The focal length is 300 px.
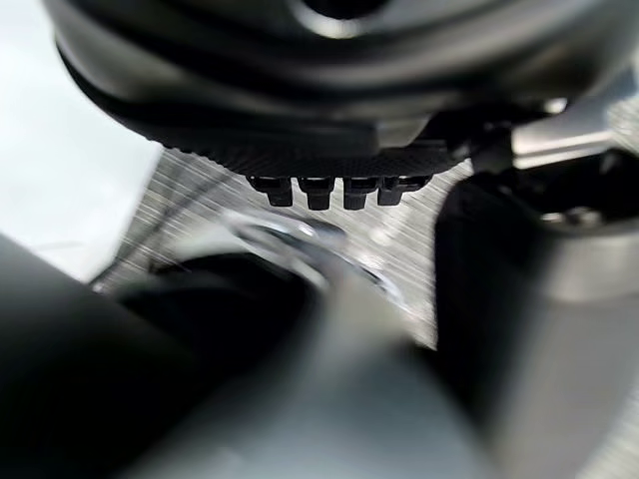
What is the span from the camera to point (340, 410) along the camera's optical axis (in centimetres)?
6.7

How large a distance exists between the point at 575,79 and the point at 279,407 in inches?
3.14

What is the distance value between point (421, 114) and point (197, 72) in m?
0.035

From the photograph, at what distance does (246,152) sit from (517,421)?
0.076 m

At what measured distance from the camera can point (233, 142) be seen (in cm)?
5.9

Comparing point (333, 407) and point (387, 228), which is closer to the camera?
point (333, 407)

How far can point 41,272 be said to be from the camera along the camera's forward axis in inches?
3.20

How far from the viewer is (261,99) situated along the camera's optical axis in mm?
47

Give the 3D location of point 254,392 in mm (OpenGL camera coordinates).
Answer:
(-19, -32, -70)

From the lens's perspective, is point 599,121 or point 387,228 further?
point 387,228

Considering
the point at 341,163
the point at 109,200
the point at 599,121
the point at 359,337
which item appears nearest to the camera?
the point at 599,121

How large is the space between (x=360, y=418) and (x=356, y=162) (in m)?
0.056

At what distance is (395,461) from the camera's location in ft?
0.194

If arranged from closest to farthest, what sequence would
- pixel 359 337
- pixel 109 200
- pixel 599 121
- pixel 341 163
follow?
pixel 599 121, pixel 341 163, pixel 359 337, pixel 109 200

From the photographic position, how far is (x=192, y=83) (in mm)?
46

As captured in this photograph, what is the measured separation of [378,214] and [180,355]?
1.957 feet

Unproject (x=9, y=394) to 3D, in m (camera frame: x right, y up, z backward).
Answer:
(-0.062, -0.027, -0.054)

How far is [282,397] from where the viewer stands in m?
0.069

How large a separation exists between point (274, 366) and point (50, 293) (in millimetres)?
61

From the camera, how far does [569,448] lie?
0.192 ft

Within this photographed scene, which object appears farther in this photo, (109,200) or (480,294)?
(109,200)

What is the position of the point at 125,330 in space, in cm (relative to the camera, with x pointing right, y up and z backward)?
(-5.3, -1.9, -7.6)

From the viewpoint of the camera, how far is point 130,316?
0.267 feet
